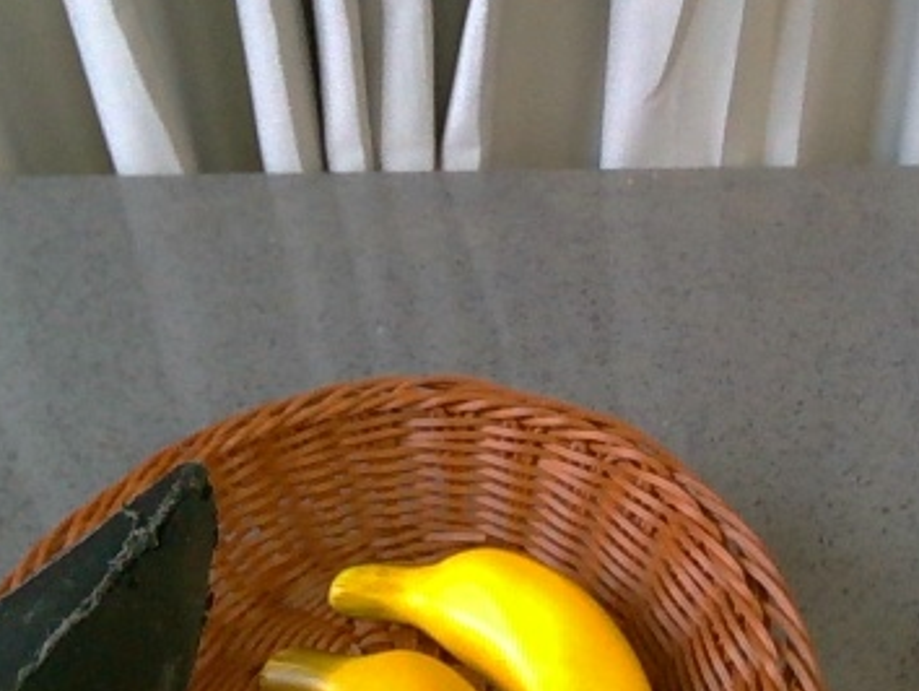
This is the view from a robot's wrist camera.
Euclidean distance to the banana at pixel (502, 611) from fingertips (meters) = 0.227
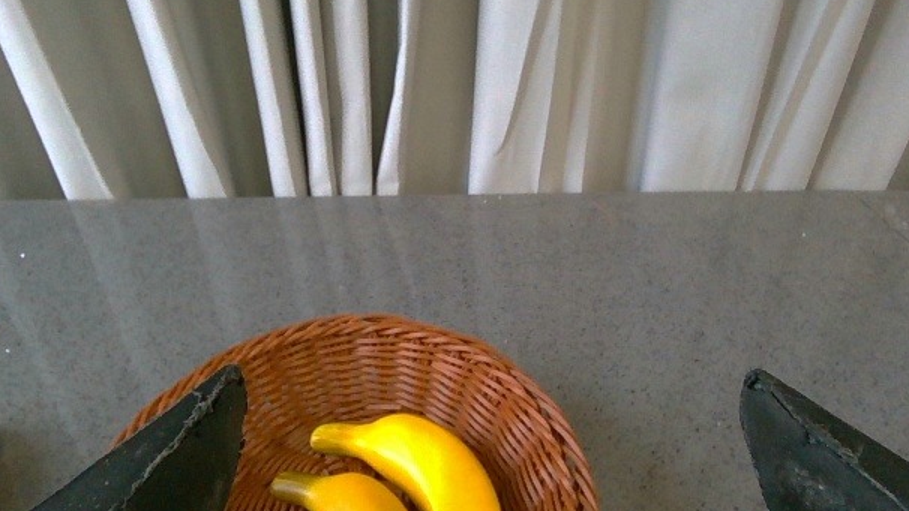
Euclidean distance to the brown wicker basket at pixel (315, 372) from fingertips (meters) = 0.288
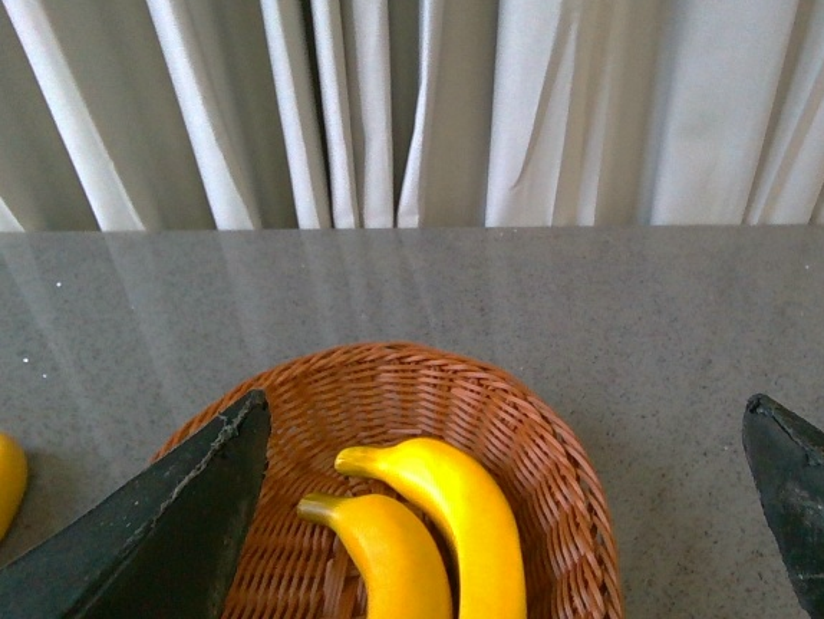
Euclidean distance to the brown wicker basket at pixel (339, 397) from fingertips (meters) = 0.287
